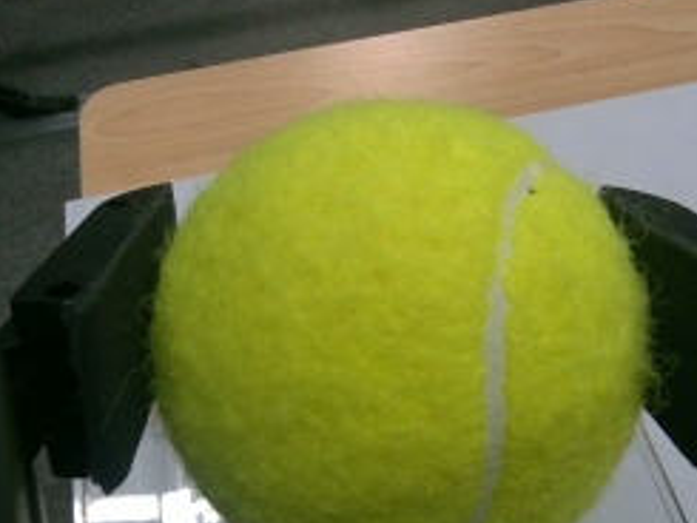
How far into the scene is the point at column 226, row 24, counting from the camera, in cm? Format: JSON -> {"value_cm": 139.4}
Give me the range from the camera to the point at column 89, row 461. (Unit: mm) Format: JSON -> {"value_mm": 77}
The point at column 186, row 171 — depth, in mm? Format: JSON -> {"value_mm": 347}
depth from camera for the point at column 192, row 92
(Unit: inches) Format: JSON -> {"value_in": 14.9}
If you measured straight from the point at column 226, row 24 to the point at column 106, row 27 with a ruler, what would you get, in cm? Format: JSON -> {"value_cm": 26.9}
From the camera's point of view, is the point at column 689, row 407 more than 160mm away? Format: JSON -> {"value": false}
